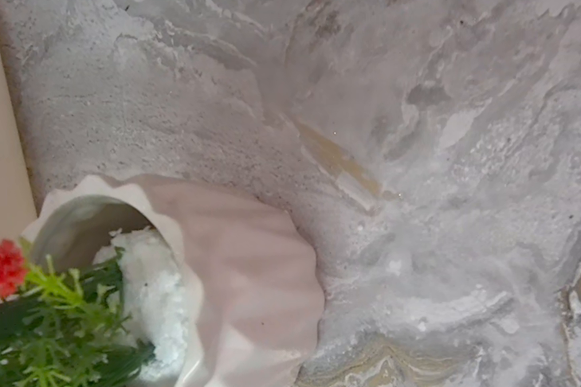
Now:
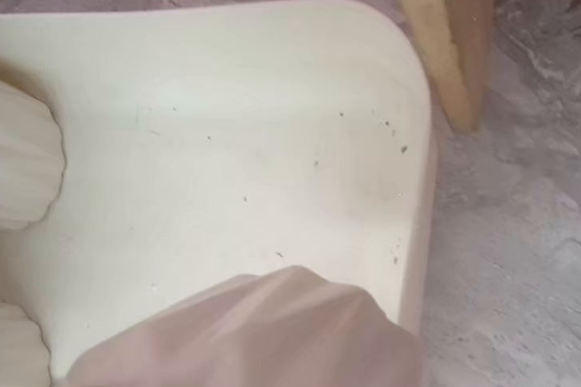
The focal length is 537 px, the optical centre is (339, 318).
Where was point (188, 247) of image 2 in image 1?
out of view
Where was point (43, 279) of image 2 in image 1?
out of view
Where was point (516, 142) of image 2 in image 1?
out of view
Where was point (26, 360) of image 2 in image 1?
out of view
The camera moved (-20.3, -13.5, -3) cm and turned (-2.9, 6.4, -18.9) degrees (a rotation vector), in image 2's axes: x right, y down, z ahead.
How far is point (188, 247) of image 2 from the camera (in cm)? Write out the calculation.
Same point in image 1: out of view, so can't triangulate
Estimated depth ≈ 33.6 cm
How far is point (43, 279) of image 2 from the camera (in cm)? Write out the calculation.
Same point in image 1: out of view, so can't triangulate
Estimated depth ≈ 37.2 cm
